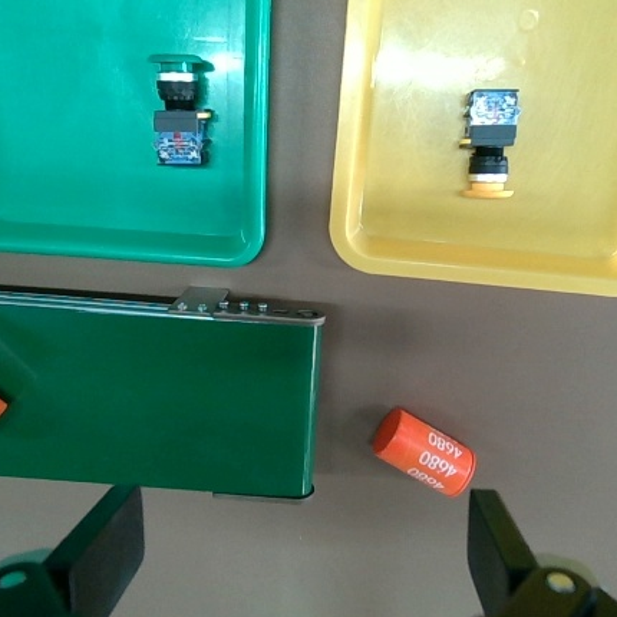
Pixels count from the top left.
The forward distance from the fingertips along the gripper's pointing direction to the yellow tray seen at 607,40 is 27 centimetres.
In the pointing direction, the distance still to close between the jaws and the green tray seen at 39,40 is 28 centimetres.
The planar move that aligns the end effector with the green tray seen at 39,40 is 22 centimetres left and 23 centimetres up.
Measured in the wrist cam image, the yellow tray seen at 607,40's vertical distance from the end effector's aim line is 22 centimetres up.
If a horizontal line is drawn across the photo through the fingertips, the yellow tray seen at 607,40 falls above it.
